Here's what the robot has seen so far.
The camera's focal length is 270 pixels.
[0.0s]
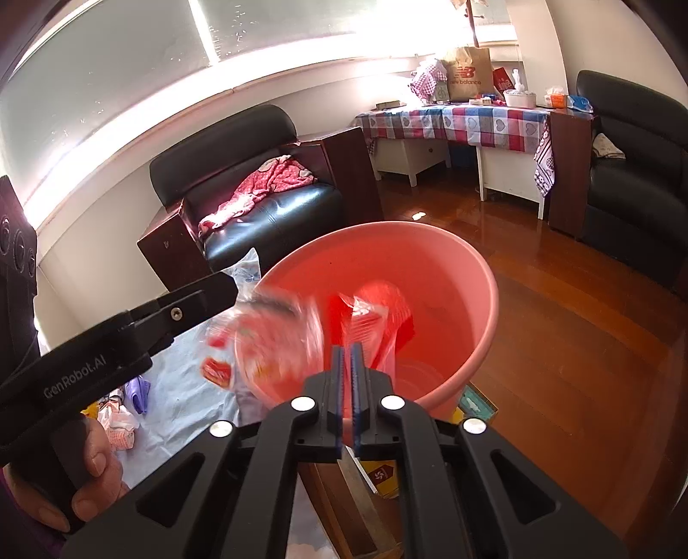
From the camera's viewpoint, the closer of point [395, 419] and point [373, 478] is point [395, 419].
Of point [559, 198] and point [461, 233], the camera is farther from point [461, 233].
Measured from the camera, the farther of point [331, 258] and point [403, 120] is point [403, 120].
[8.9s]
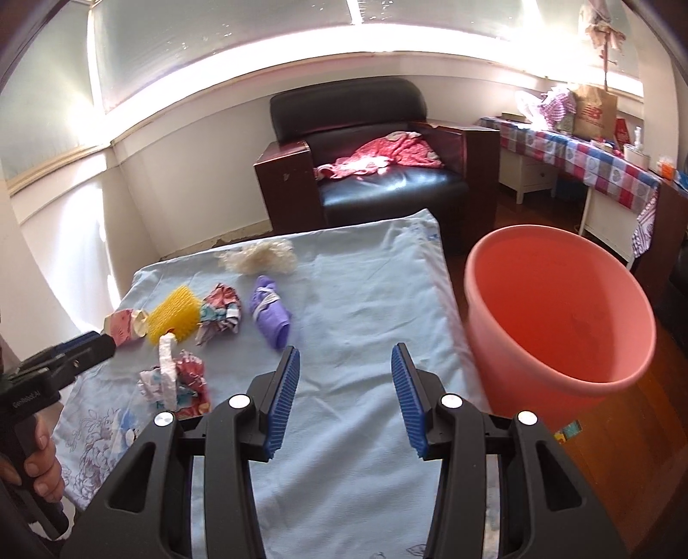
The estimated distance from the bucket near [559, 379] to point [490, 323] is 67 millimeters.
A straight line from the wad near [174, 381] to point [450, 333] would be 239 millimeters long.
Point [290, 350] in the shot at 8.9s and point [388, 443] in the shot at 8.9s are 103 millimeters apart.
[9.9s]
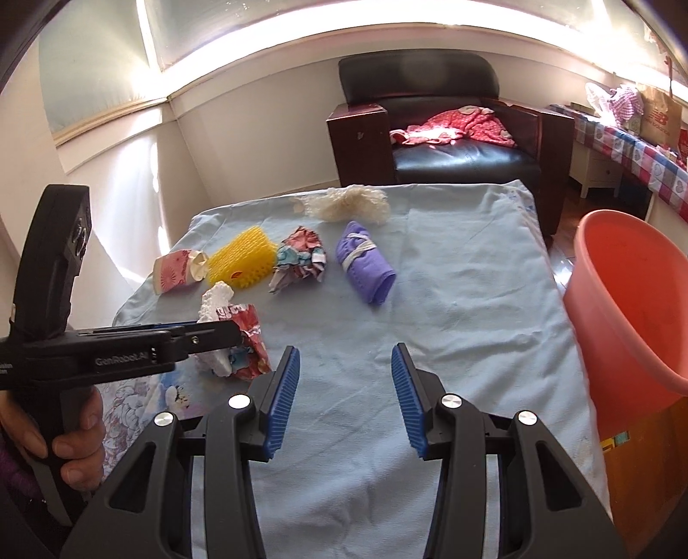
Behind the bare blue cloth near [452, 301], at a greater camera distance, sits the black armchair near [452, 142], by 667 millimeters.
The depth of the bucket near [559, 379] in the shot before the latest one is 120 millimeters.
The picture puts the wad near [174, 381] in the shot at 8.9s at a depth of 185 millimeters.
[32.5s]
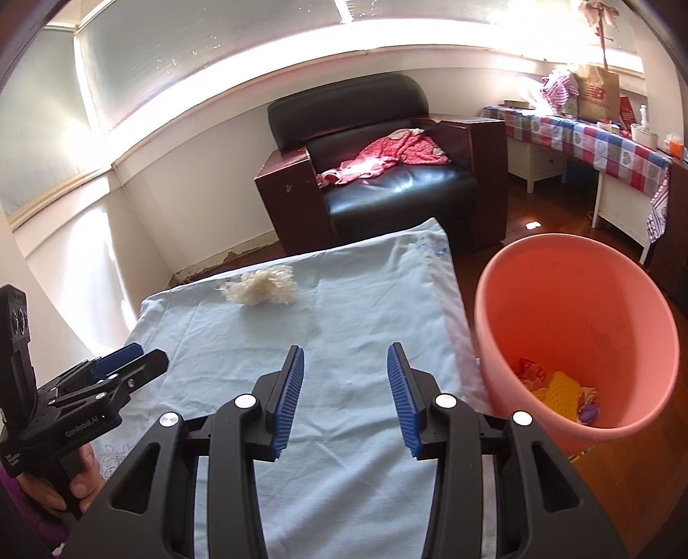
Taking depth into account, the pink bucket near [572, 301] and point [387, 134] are 1147 millimeters apart.
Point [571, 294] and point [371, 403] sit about 263 millimeters from each other.
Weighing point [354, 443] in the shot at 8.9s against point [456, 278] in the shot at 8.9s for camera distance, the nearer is point [354, 443] in the shot at 8.9s.
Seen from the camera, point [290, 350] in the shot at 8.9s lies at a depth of 115 millimeters.
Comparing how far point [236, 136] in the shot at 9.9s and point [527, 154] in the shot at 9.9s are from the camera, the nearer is point [527, 154] in the shot at 9.9s.
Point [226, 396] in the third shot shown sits 174 millimeters from the camera.
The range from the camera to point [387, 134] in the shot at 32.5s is 1110 millimeters.
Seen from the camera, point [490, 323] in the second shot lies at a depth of 168 millimeters.
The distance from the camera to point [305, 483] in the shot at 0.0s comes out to 153 millimeters.
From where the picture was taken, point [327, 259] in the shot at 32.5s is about 348 millimeters away.
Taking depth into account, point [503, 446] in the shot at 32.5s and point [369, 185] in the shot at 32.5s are 943 millimeters apart.
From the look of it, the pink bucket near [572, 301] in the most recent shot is 231 millimeters from the camera.
